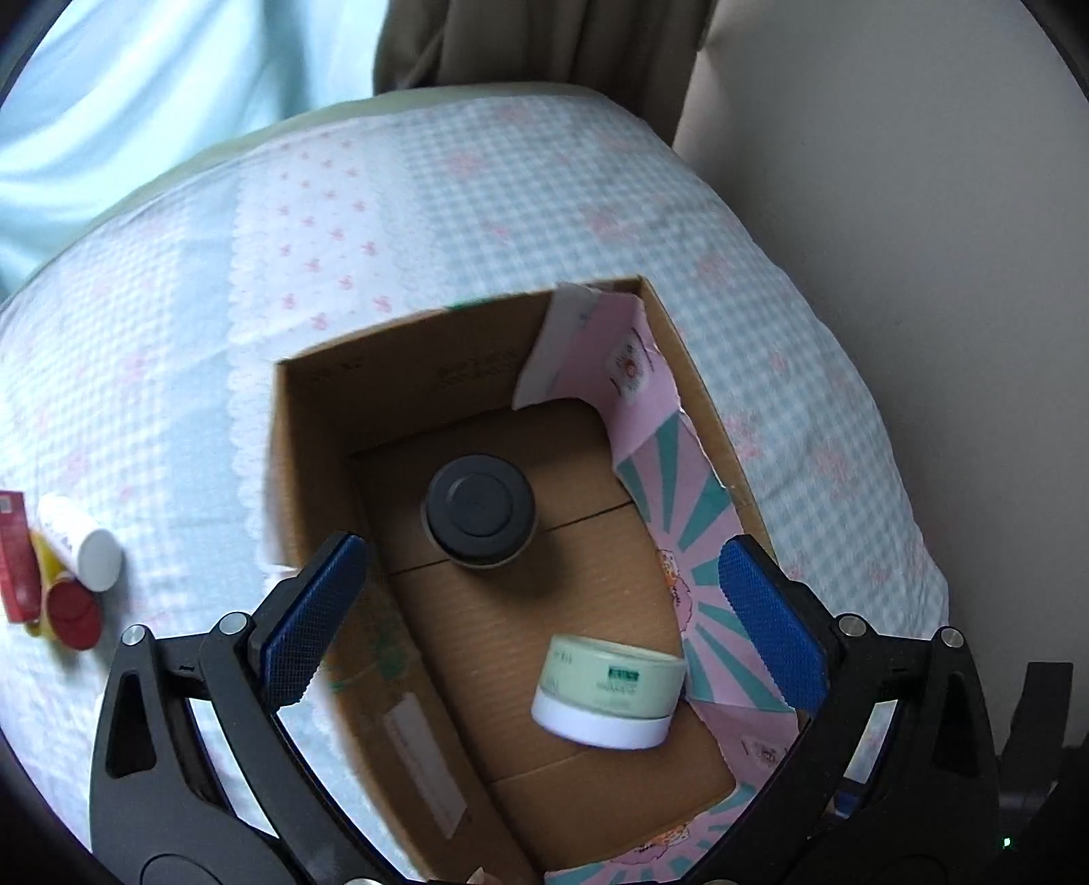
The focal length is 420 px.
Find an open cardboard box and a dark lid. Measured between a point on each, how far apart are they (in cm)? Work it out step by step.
Open cardboard box: at (319, 421), depth ≈ 17.7 cm
Dark lid: at (480, 517), depth ≈ 18.5 cm
Gap across the image ≈ 8.8 cm
Depth gap = 18.5 - 17.7 = 0.8 cm
Distance = sqrt(gap across the image^2 + depth gap^2) = sqrt(8.8^2 + 0.8^2) = 8.8 cm
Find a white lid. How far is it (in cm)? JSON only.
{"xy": [602, 725], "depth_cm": 14.8}
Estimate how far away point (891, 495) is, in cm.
29.9
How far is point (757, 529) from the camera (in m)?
0.15
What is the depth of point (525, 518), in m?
0.19
